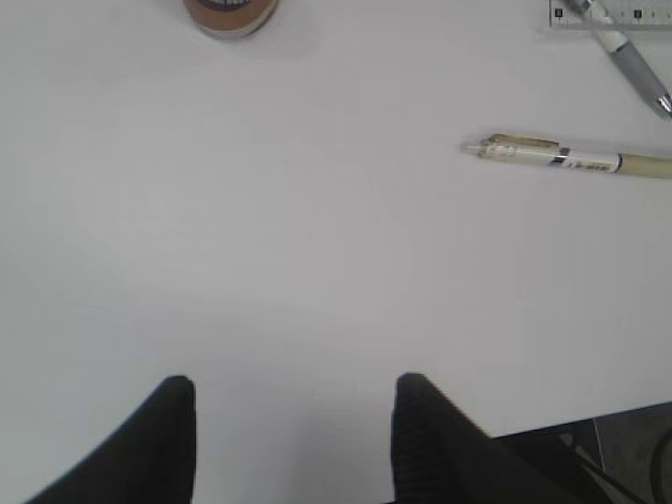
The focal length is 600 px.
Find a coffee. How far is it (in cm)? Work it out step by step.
Pixel: (229, 12)
Edge pixels: (190, 12), (270, 12)
Apparent size = 270 - 190 = 80 px
Physical size ~ 4.4 cm
Distance = focal length * physical size / apparent size = 600 * 4.4 / 80 = 33.0 cm
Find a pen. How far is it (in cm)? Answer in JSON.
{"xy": [649, 90], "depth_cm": 37.1}
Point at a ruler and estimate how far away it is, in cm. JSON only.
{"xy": [638, 9], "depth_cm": 37.3}
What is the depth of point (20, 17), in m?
0.35
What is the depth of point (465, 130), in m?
0.37
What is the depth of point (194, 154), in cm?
35.4
